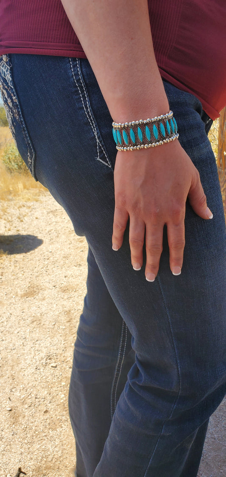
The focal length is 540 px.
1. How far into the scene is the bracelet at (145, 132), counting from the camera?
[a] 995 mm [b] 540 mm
[b] 540 mm
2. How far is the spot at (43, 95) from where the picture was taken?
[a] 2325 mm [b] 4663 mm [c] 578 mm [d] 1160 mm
[c] 578 mm
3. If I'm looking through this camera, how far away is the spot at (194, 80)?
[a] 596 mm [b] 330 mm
[a] 596 mm
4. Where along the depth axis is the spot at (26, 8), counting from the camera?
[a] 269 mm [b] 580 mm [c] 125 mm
[b] 580 mm
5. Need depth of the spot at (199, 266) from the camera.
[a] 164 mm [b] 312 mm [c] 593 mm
[c] 593 mm
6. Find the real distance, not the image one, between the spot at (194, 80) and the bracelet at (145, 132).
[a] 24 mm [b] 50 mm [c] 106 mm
[c] 106 mm
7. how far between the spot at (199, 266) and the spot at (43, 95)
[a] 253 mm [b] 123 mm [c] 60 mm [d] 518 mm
[a] 253 mm
